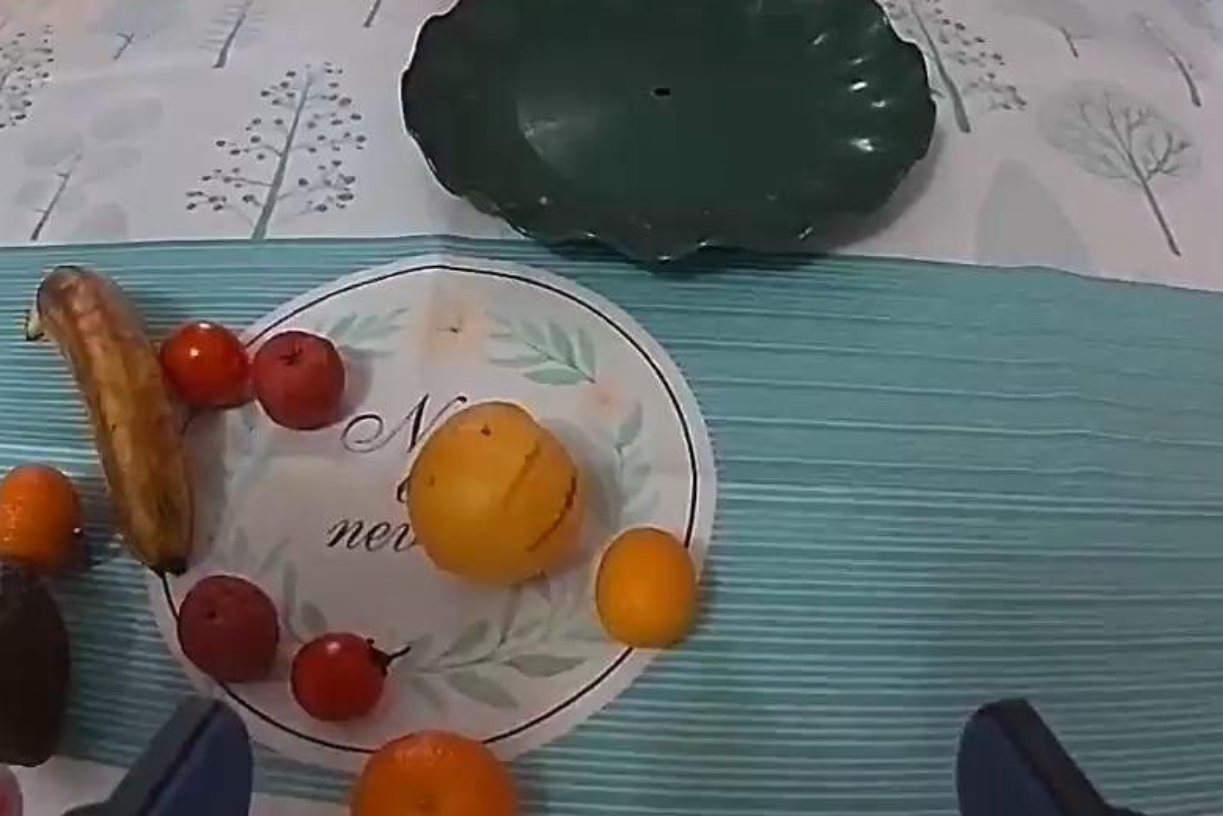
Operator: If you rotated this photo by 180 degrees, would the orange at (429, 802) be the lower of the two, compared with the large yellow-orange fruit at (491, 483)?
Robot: no
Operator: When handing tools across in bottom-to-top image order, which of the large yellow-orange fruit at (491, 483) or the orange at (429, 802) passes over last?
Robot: the large yellow-orange fruit
